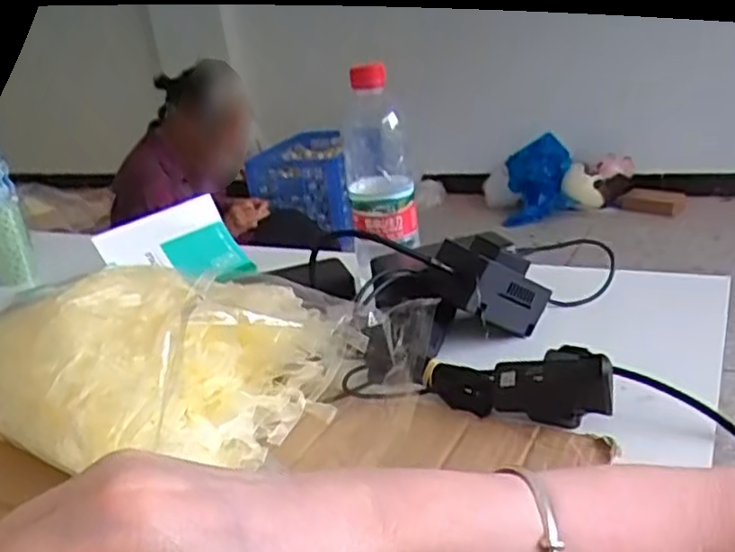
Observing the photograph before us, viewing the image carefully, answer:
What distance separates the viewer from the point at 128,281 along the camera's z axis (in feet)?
1.724

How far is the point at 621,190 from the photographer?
8.974 feet

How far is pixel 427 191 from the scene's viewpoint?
2.942 m

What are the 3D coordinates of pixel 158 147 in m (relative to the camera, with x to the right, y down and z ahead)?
(-0.519, -0.318, 1.725)

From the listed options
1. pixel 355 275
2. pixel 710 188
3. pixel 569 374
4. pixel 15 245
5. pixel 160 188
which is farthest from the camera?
pixel 710 188

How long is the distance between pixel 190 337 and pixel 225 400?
48mm

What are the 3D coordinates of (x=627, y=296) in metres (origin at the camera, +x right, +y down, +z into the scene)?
(0.242, 0.019, 0.646)

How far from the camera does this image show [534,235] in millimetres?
2851

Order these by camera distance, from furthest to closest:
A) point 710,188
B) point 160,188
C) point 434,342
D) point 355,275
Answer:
point 710,188
point 160,188
point 355,275
point 434,342

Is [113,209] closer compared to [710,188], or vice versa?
[113,209]

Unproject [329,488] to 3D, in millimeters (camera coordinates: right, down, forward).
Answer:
(-12, 67, 217)

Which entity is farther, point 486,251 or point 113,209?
point 113,209

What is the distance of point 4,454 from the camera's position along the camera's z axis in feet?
1.588

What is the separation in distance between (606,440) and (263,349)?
0.233 meters

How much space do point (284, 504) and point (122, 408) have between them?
239 mm

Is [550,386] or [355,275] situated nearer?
[550,386]

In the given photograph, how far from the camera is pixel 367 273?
2.234 ft

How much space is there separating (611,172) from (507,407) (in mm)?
2440

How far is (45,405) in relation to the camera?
42.7 cm

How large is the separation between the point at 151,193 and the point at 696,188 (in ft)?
6.293

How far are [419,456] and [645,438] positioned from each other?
0.141 metres

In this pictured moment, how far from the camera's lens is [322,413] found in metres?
0.454

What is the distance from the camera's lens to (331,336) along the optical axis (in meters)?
0.482
